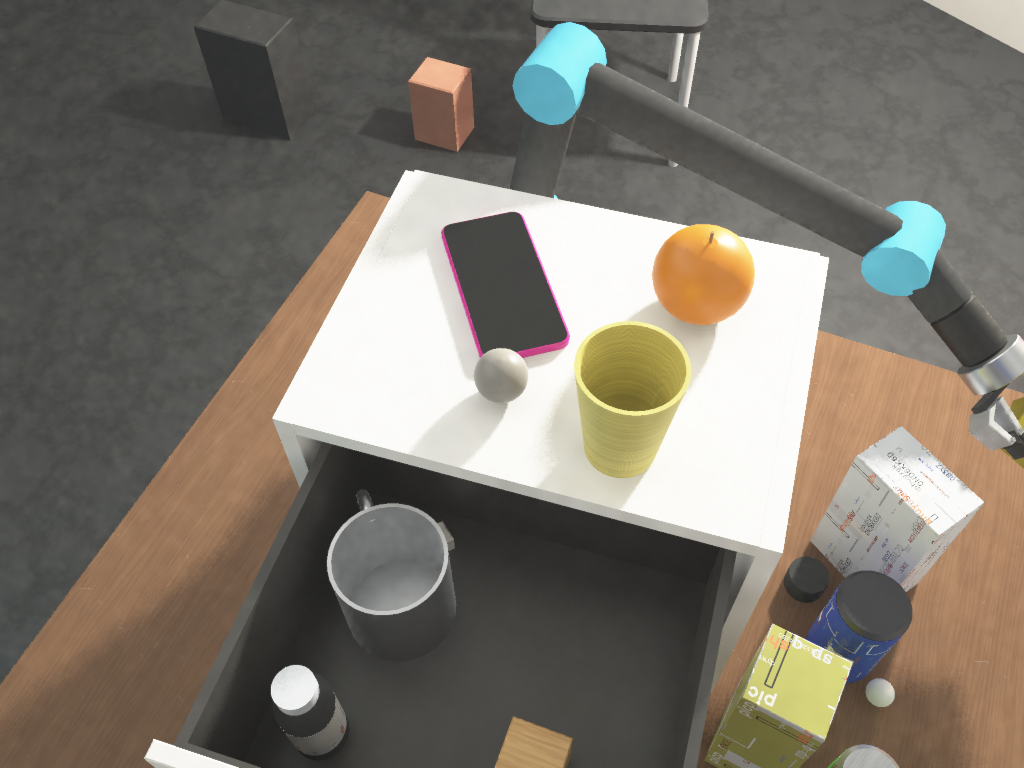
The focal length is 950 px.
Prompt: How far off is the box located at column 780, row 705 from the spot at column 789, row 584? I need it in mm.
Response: 255 mm.

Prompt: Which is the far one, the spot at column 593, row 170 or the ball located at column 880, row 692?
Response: The spot at column 593, row 170.

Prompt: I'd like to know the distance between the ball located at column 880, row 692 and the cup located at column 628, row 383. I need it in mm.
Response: 455 mm.

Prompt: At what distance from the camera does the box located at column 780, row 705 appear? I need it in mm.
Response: 725 mm.

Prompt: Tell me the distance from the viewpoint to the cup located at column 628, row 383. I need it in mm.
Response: 660 mm.

